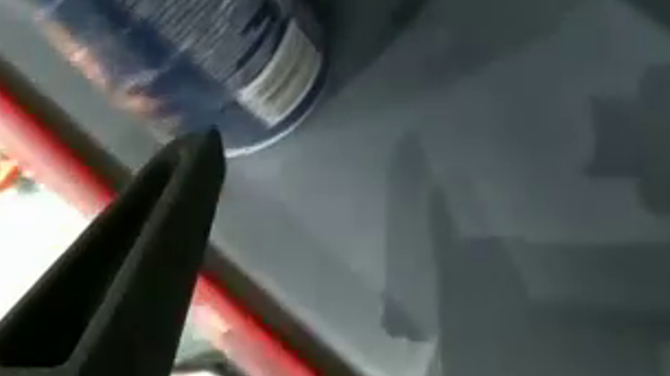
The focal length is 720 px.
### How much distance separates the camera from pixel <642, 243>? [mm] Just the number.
207

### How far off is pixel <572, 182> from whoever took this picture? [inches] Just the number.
8.5

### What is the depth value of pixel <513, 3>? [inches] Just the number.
9.3

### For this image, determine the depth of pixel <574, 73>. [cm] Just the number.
22.5

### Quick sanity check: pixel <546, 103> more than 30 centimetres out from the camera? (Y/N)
N

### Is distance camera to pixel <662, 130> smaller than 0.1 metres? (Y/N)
N

